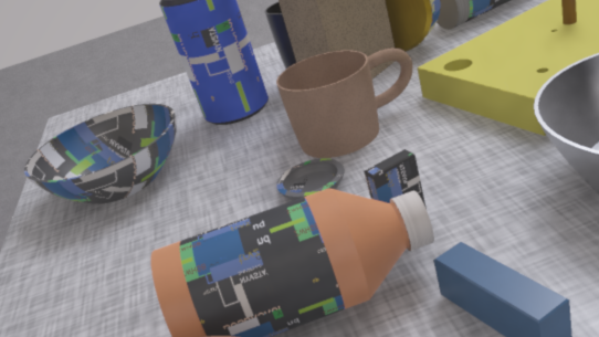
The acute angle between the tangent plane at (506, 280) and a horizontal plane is 0 degrees.
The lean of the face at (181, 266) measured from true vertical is 69 degrees.
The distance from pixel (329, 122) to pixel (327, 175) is 4.0 cm.
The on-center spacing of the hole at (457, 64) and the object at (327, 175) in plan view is 15.7 cm.
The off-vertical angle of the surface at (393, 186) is 0 degrees.
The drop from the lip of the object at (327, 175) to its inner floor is 0.6 cm.
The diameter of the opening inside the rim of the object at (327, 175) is 4.1 cm.
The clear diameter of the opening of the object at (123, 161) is 12.5 cm.
